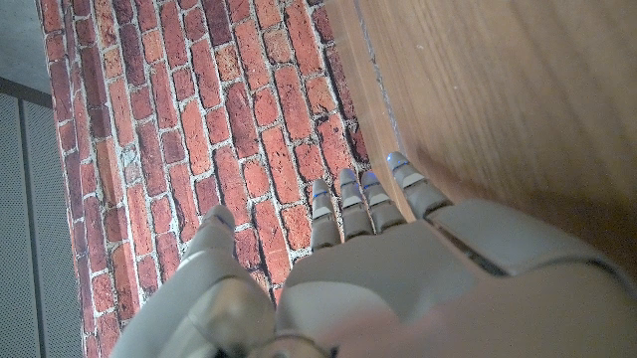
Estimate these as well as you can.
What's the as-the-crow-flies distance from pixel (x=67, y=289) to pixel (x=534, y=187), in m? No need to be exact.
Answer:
Just about 1.72 m.
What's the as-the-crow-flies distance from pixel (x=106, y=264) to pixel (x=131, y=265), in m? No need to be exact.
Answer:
Just about 0.07 m.
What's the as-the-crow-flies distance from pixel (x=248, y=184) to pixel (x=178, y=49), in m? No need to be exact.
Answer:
Just about 0.41 m.
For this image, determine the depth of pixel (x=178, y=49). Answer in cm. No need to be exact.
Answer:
Roughly 61 cm.
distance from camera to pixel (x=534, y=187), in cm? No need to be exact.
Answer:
8 cm or so.
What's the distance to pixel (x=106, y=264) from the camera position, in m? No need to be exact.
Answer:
Estimated at 0.58 m.
